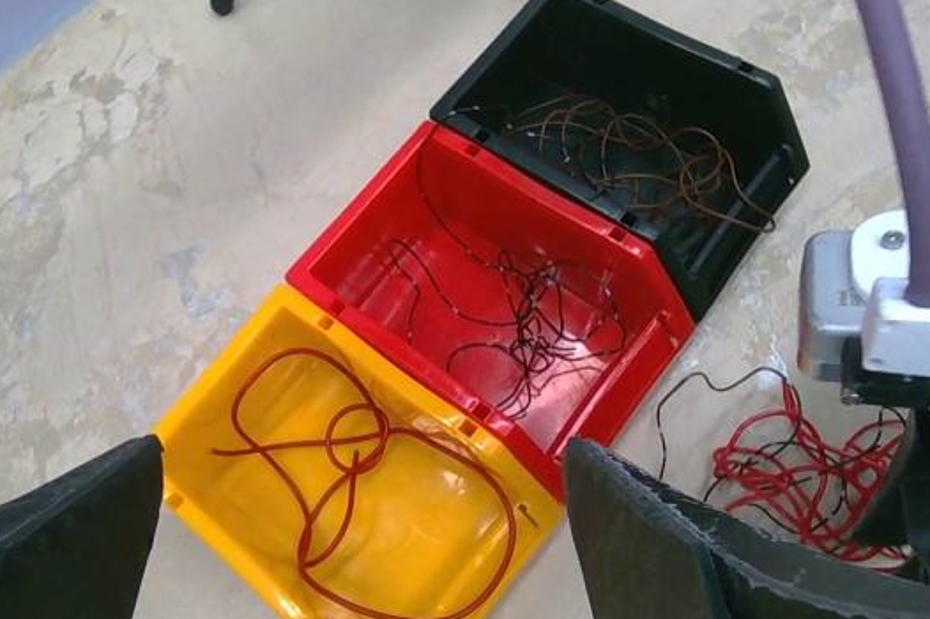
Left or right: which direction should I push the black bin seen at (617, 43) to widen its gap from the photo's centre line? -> Right
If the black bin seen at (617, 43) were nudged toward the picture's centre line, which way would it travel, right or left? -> Left
